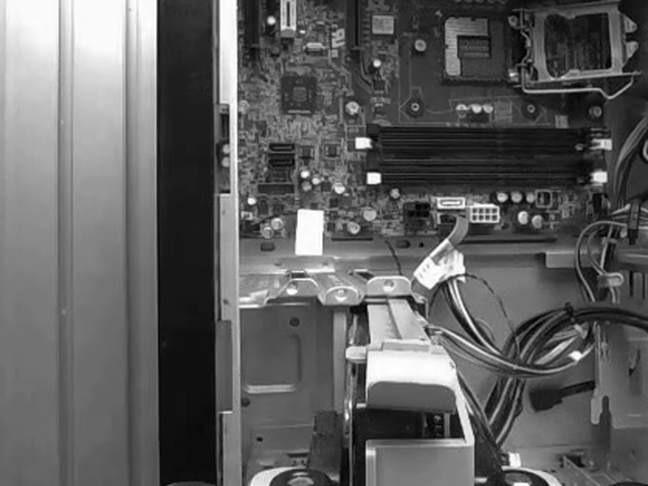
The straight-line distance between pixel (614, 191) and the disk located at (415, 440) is 31.4 centimetres.
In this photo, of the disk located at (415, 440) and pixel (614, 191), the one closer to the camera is the disk located at (415, 440).
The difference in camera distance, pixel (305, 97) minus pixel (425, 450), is 25.1 centimetres.
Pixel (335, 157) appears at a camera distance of 36.7 centimetres.
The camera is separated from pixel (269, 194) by 36.3 centimetres.
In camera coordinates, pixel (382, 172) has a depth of 36.5 centimetres.
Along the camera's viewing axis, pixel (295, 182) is 36.6 centimetres out.
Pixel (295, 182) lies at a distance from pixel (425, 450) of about 26.5 centimetres.
